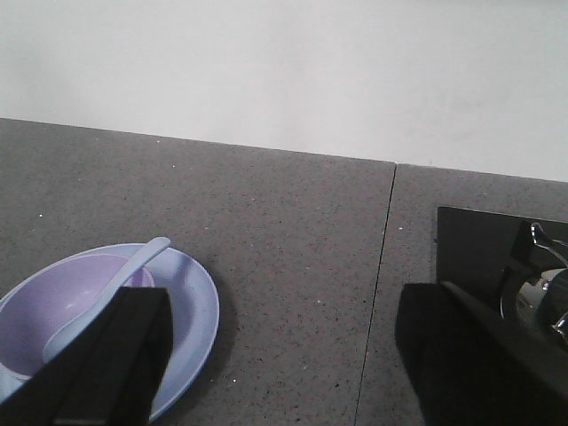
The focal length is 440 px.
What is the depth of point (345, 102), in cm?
64.0
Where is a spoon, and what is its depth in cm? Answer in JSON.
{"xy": [156, 244], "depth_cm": 42.3}
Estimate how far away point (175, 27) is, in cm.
65.0
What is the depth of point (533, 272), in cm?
45.8
